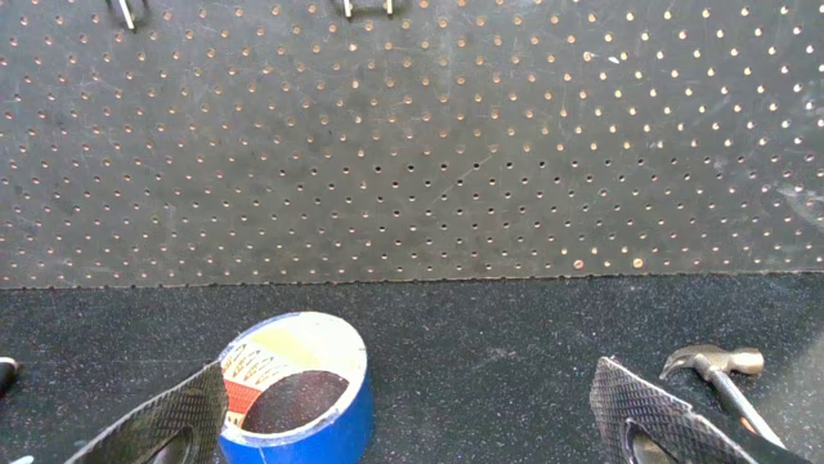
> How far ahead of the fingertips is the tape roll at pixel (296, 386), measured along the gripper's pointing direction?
4.9 in.
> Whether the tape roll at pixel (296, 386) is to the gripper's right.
Nope
